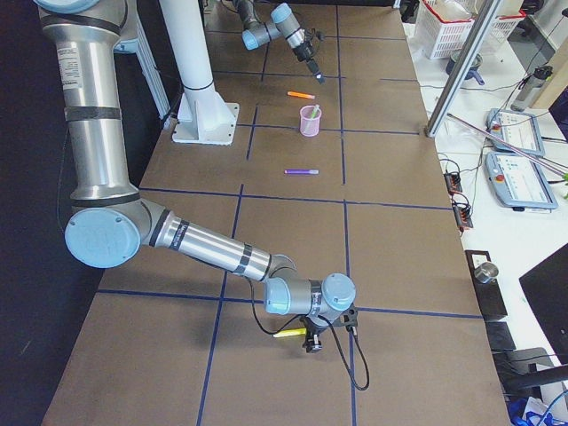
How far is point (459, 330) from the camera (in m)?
0.968
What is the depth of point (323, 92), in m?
1.623
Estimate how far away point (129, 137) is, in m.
1.367
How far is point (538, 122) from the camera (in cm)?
162.4
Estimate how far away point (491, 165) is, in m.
1.445
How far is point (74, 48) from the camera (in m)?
0.530
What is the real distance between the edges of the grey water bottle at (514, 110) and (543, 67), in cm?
22.6
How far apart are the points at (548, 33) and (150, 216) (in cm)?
441.0
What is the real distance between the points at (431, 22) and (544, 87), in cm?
69.8
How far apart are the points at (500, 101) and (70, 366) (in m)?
2.184
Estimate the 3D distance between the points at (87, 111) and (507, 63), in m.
2.303
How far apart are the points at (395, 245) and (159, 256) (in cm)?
80.7
